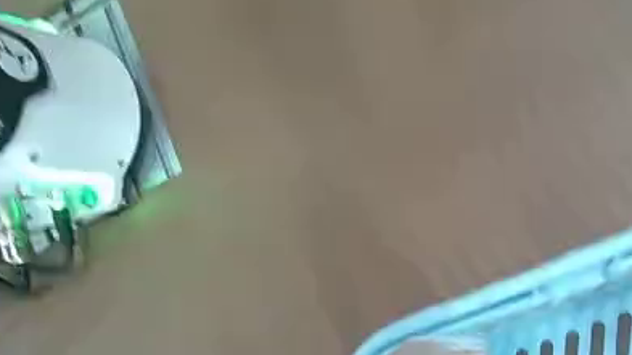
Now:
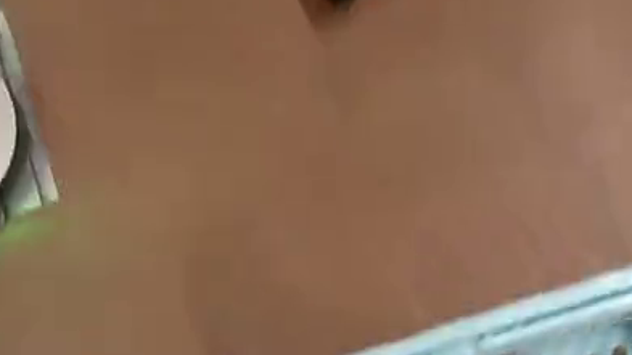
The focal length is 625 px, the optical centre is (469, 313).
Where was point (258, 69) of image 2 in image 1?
[353, 25]
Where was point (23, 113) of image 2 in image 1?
[144, 96]
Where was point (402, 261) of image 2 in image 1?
[509, 201]
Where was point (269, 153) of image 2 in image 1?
[370, 107]
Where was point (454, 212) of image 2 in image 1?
[558, 148]
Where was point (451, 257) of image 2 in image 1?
[557, 194]
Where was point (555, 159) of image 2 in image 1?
out of view
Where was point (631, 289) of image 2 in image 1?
out of view
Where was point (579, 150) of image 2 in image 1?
out of view
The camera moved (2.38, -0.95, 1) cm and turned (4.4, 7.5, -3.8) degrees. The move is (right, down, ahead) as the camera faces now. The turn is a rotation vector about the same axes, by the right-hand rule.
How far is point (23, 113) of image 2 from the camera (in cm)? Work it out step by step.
In image 1: (144, 96)
Lens distortion: too large to triangulate
Depth by eye ≈ 54.4 cm
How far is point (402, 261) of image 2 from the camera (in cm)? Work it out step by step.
In image 1: (509, 201)
Lens distortion: small
Corrected for the turn = (509, 201) rotated by (-4.4, -7.5, 3.8) degrees = (433, 250)
Shift in x = 433 - 402 = 31 px
Pixels from centre = 433 - 469 = -36 px
Depth = (focal length × move right - pixels from centre × move ahead) / shift = (625 × 2.38 - (-36) × 1) / 31 = (1487.5 - (-36)) / 31 = 1523.5 / 31 = 49.1 cm
